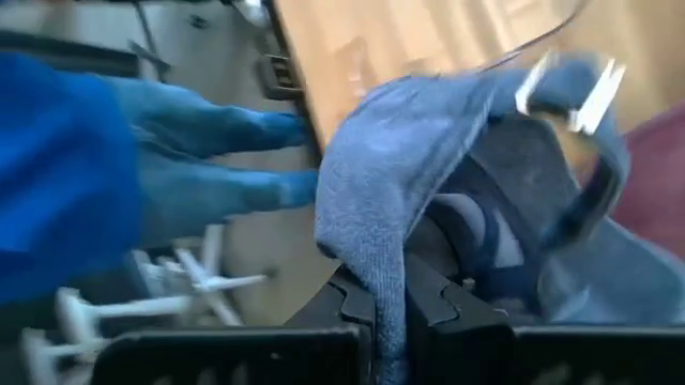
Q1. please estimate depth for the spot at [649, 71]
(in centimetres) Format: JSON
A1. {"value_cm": 26.4}

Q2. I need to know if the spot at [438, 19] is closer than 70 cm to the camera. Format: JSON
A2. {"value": true}

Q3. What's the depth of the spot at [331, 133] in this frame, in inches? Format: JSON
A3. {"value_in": 17.2}

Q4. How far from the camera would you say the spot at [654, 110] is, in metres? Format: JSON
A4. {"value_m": 0.265}

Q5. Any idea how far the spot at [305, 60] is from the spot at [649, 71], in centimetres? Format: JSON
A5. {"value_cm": 34.5}

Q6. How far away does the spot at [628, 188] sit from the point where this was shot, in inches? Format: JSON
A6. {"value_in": 11.0}

